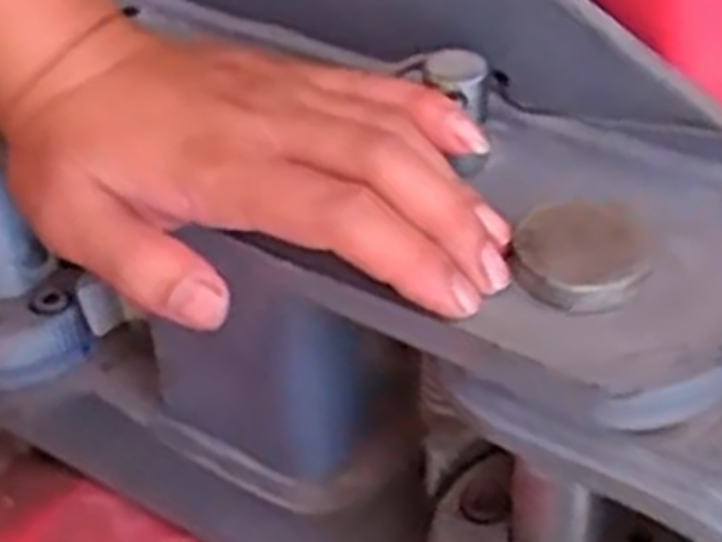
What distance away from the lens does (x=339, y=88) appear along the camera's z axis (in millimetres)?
429

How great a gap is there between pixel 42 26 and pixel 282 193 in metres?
0.099

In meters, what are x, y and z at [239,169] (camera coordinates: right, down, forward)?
(-0.037, -0.031, 0.397)

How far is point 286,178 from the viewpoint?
394 millimetres

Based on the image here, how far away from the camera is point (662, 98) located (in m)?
0.433

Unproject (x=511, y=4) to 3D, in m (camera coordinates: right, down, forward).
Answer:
(0.051, -0.091, 0.444)

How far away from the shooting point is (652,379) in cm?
37.7

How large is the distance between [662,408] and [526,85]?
0.448 ft

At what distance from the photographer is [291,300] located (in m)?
0.492

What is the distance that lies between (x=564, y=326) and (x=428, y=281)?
4.3 centimetres

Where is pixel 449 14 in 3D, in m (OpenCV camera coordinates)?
(0.031, -0.091, 0.461)

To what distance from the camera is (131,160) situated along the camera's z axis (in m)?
0.403

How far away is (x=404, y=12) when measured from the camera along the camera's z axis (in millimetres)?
474

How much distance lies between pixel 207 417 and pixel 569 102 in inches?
8.58

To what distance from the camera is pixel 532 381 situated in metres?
0.387

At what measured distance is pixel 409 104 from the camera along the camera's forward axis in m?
0.424
